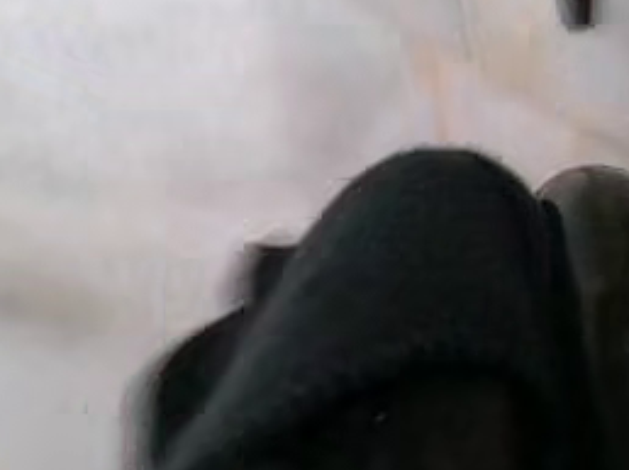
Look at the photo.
Query: Order the point at [574, 181] and the point at [49, 30] by distance to the camera: which is closest?
Result: The point at [574, 181]
Query: For this image, determine the depth of the point at [559, 64]. Roughly is fine. Say it as you would aloud.
Result: Seven hundred forty-one millimetres
Query: How much distance separates the camera from the point at [203, 210]? Roughly is fine. Say it as you would aloud.
Result: Seven hundred nine millimetres
